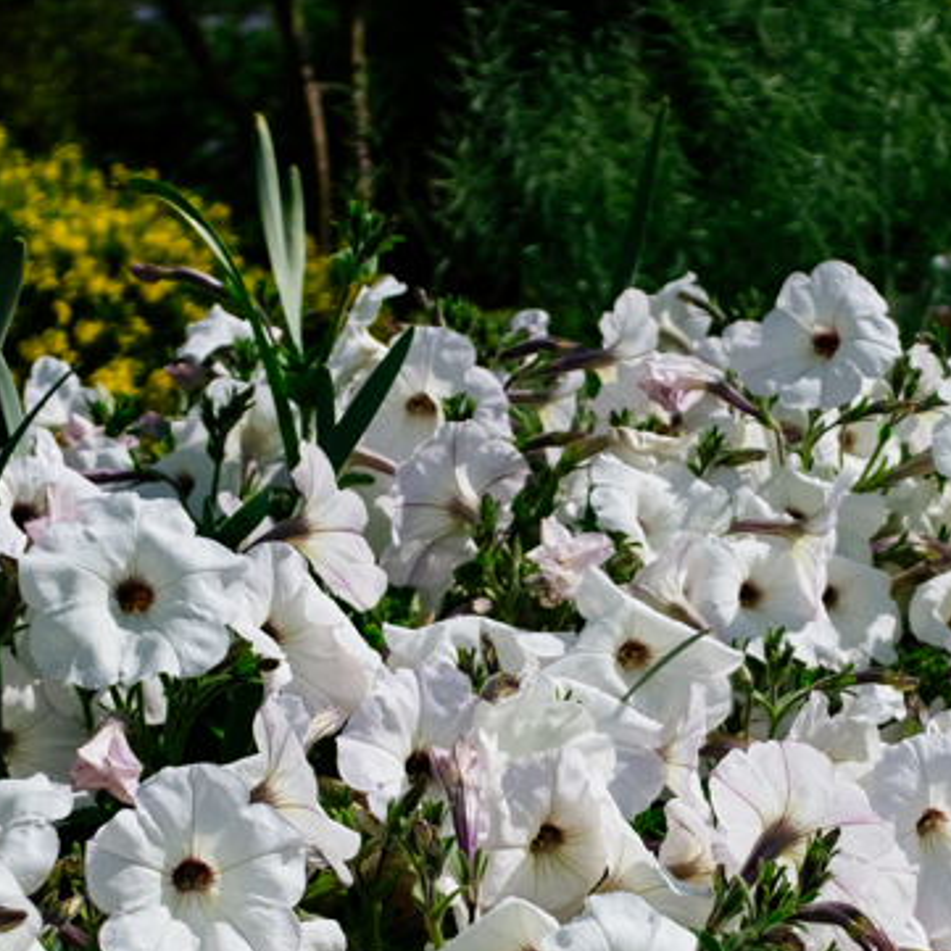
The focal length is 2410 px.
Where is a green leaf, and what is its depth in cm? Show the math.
Pixel: (283, 230)
Opposite edges: (262, 117), (298, 341)
Size in the image = √((298 - 262)² + (341 - 117)²) = 227 px
True size ≈ 9.0 cm
Distance = focal length × true size / size in the image = 2410 × 9.0 / 227 = 95.6 cm
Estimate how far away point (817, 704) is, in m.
0.78
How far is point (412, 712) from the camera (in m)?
0.71
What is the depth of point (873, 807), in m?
0.74
